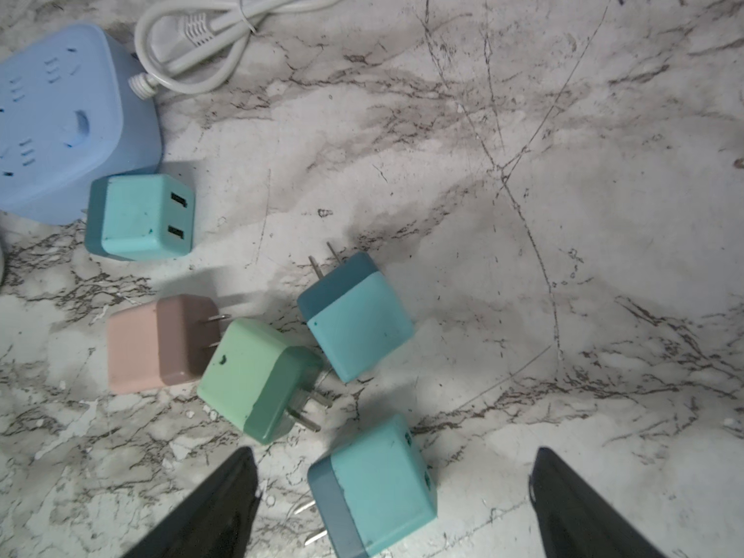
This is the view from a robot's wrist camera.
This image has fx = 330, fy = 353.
Does the teal plug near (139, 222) lie within pixel columns width / 2 to width?
[A] yes [B] no
B
Which answer, left or right, is the mistaken side of the gripper where the teal plug sits in the camera view?
[A] right [B] left
A
Suppose a haze effect is added that grows stronger toward the top of the picture; which of the blue cube socket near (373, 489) or the teal plug looks hazier?
[A] the teal plug [B] the blue cube socket
A
If pixels are streamed from the bottom row upward, does the teal plug arrive after the blue cube socket?
[A] yes [B] no
A
